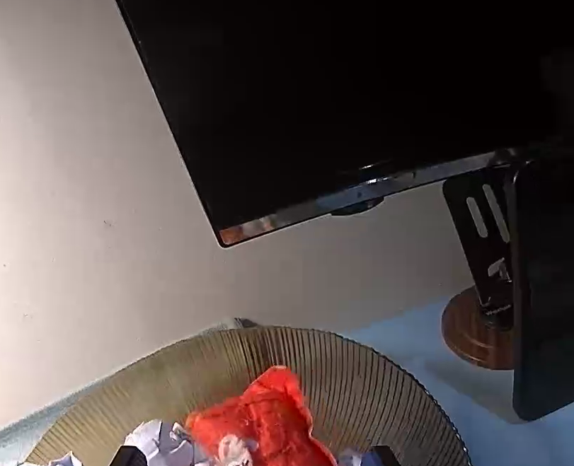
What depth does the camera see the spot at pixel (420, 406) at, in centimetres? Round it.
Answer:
19
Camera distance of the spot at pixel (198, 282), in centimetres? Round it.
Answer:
31
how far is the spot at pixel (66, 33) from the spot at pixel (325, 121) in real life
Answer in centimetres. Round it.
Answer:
18
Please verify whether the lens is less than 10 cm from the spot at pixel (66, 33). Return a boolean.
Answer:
False
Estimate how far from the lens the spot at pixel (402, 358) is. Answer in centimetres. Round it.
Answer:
32
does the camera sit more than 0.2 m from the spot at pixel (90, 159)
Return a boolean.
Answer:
True
